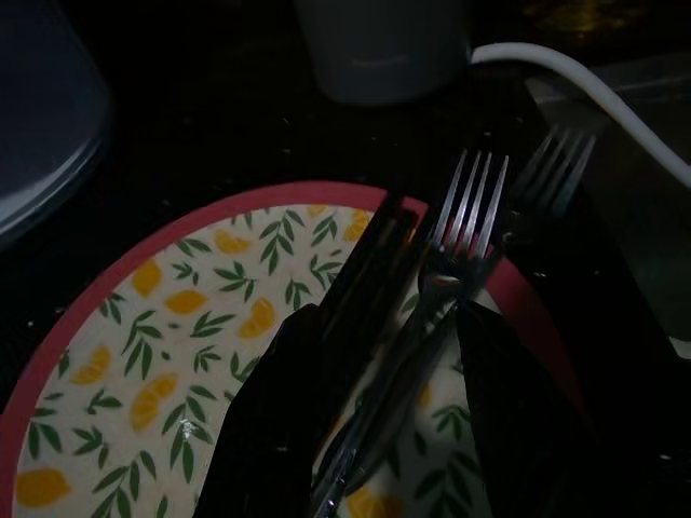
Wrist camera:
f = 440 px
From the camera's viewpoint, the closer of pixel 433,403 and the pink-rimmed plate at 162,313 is pixel 433,403.
